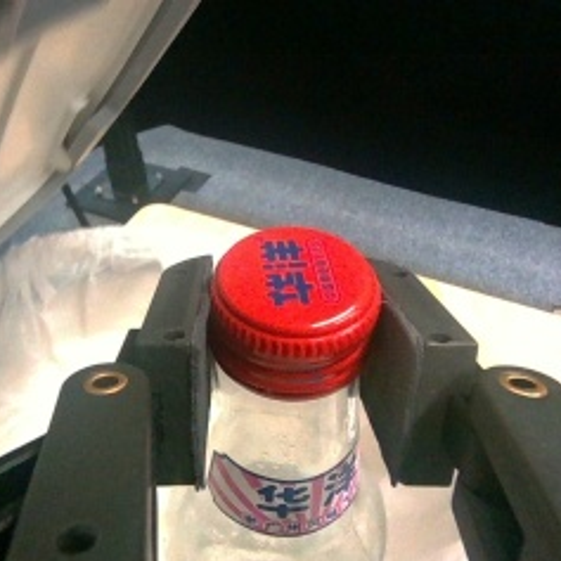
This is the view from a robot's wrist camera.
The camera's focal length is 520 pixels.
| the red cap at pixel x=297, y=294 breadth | 2.8 centimeters |
